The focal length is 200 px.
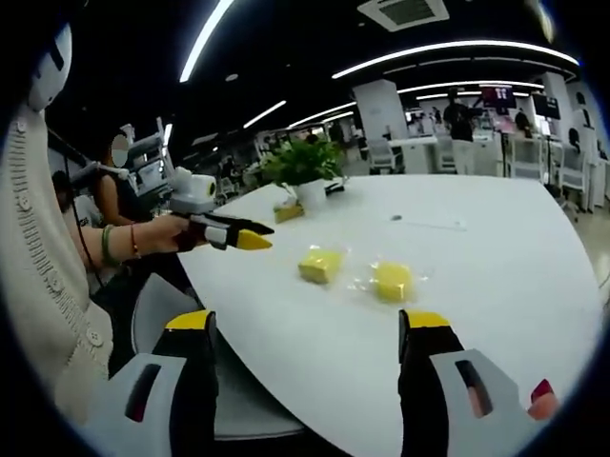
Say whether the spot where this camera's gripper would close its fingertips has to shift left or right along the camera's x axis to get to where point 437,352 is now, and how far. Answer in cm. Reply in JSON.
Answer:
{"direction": "right", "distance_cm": 4.1}

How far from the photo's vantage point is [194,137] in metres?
4.67

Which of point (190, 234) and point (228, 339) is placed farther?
point (228, 339)

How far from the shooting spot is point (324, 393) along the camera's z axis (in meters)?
0.21

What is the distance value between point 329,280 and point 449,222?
15.89 inches

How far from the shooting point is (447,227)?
0.48 m

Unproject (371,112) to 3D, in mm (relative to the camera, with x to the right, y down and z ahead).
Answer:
(1840, -3199, 4903)

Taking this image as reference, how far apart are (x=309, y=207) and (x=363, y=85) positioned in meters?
5.58

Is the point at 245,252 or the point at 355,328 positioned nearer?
the point at 355,328

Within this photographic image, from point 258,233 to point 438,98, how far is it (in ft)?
21.11

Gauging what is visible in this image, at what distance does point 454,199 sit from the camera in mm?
617

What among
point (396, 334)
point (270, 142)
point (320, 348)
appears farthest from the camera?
point (270, 142)

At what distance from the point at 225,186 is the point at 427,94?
6.58 meters

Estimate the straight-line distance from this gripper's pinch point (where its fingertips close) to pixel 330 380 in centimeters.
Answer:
19.8

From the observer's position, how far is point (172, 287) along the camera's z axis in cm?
42.2

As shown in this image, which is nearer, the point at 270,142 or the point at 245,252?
the point at 245,252

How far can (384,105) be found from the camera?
4711 millimetres

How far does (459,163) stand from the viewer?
2.09m

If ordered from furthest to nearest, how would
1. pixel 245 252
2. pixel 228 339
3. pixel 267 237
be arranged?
pixel 267 237 > pixel 245 252 > pixel 228 339

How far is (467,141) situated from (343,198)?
2346mm

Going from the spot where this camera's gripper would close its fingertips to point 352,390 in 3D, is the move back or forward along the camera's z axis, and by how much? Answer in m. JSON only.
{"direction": "forward", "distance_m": 0.074}

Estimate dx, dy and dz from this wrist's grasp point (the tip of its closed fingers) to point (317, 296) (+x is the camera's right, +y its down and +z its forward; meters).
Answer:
(0.013, 0.098, 0.283)

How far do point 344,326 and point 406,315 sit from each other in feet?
0.86

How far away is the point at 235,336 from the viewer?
35.2cm

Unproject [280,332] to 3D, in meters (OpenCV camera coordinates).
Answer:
(-0.049, 0.205, 0.342)

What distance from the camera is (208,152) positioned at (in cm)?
513.7

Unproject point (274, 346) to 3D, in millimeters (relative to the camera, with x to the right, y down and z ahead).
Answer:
(-59, 219, 314)
